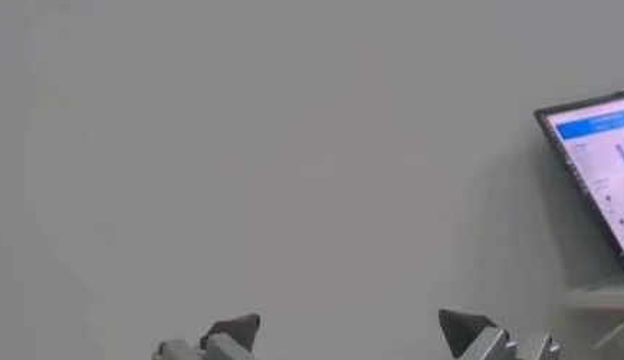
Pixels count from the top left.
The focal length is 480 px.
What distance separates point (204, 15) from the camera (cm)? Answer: Its depth is about 63 cm.
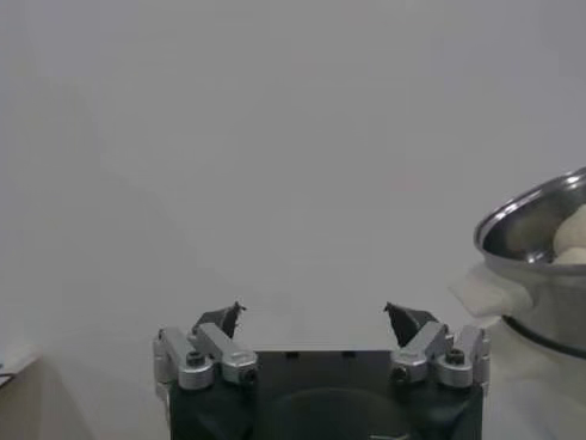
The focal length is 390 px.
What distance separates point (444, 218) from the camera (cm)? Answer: Its depth is about 62 cm.
